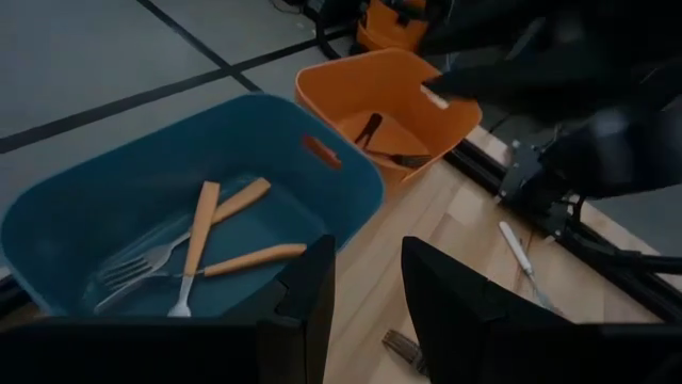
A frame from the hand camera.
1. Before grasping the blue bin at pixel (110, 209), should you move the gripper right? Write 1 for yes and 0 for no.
0
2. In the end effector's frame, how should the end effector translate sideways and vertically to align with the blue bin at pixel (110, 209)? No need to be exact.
Left by 21 centimetres, then down by 5 centimetres
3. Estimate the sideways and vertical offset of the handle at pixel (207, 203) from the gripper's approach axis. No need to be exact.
Left by 16 centimetres, then down by 8 centimetres
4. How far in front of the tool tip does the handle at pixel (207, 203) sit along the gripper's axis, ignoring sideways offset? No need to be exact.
25 centimetres
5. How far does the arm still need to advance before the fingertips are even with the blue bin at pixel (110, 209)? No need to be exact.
17 centimetres
